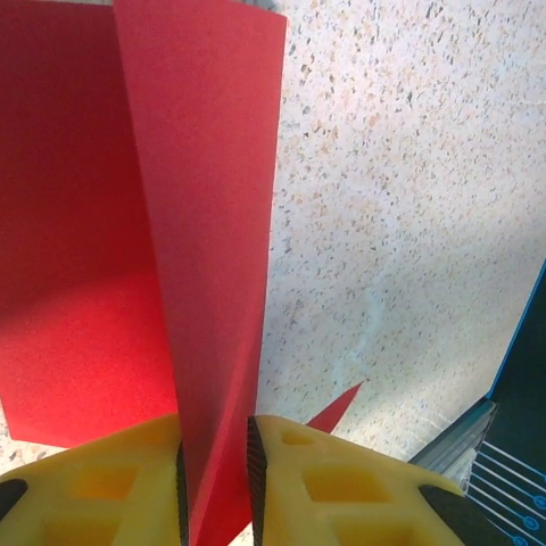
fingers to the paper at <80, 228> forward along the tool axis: 3 centimeters.
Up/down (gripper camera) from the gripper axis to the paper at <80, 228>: Up.
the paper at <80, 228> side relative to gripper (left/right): Left.
